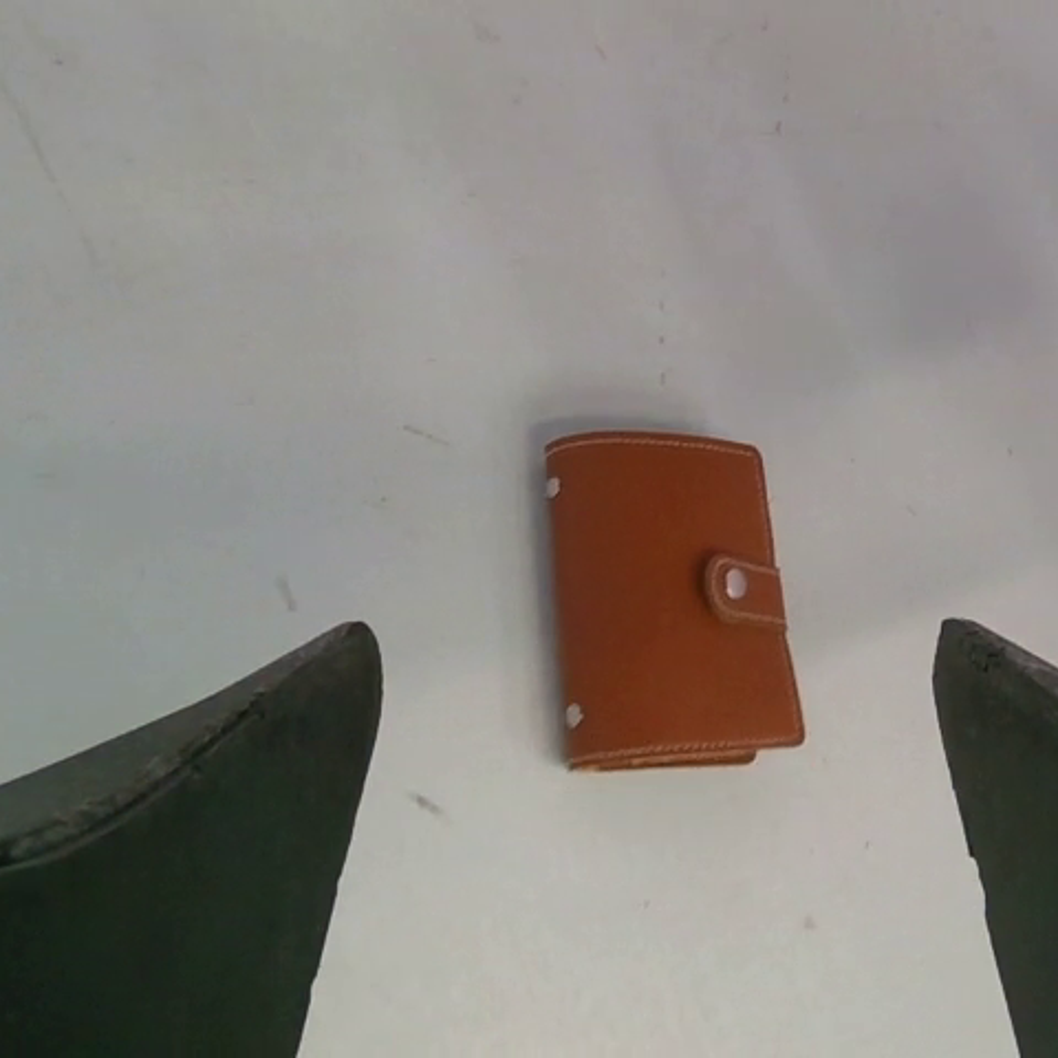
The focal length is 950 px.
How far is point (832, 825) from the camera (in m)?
0.329
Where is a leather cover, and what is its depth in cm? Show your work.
Location: (671, 594)
Edge pixels: (661, 432), (686, 764)
Size in pixels = √((686 - 661)² + (764 - 432)²) = 333 px
Physical size ≈ 10.6 cm
Depth = focal length × physical size / size in pixels = 950 × 10.6 / 333 = 30.2 cm
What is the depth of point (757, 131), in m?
0.424
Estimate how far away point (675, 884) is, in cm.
29.5
